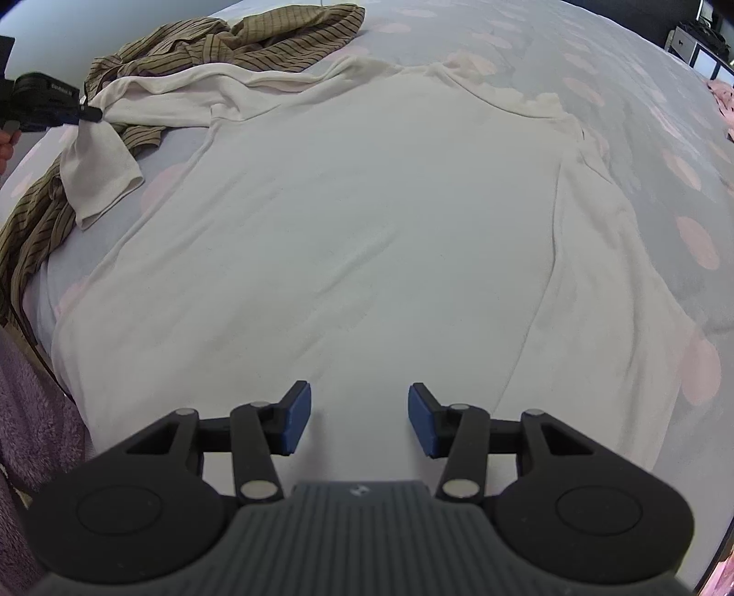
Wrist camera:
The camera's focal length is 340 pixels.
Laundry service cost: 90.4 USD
Could you estimate how far the surface at <542, 242> is from the camera?

228 mm

Which of the surface at <346, 198> and the surface at <220, 442> is at the greater distance from the camera?

the surface at <346, 198>

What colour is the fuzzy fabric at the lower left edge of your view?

The fuzzy fabric is purple.

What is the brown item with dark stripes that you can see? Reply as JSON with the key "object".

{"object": "striped cloth"}

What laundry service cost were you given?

90.4 USD

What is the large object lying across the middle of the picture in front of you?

It is a white garment with long sleeves, spread out flat.

I'm wondering how far the surface at <542, 242> is from the sleeve at <99, 170>.

448 mm

please estimate depth for the sleeve at <99, 170>

283 mm

